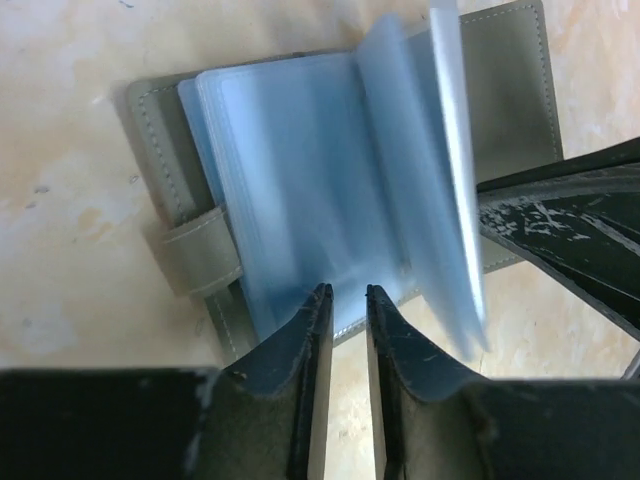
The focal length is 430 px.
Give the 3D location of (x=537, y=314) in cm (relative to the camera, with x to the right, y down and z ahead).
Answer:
(12.4, 4.2, 23.8)

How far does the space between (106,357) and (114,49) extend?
0.086m

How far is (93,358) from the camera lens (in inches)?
4.93

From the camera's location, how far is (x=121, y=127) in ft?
0.407

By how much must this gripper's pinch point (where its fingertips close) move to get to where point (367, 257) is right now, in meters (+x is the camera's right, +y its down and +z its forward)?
(0.007, -0.013, 0.006)

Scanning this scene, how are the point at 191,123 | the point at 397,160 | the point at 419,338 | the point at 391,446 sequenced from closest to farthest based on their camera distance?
the point at 391,446 → the point at 419,338 → the point at 191,123 → the point at 397,160

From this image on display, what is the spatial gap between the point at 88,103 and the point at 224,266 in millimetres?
57

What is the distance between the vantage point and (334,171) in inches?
5.63

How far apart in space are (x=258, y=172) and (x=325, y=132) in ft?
0.093

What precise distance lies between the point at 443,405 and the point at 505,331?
8.04 inches

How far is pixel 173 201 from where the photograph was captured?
131 millimetres

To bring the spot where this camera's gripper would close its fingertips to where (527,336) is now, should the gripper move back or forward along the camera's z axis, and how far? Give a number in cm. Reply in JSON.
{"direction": "forward", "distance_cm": 8.6}

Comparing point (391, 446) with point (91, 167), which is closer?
point (391, 446)

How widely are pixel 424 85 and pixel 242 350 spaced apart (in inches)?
4.06

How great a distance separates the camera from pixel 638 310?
128 mm

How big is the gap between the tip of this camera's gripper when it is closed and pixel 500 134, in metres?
0.089

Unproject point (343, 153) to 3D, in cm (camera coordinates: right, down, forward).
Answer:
(0.8, -2.9, 14.5)

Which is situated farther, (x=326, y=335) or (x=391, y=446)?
(x=326, y=335)

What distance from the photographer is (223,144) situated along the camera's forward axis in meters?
0.120

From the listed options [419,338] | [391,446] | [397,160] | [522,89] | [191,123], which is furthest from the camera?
[522,89]

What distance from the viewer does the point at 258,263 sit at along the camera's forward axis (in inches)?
5.07

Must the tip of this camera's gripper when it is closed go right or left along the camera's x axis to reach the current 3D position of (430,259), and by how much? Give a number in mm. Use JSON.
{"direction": "right", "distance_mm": 28}

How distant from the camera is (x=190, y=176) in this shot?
133mm

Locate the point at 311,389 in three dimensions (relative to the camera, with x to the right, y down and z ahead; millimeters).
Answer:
(-1, 24, 70)

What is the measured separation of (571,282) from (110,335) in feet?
0.466

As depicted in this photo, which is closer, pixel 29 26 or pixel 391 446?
pixel 391 446

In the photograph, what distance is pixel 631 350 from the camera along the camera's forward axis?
305mm
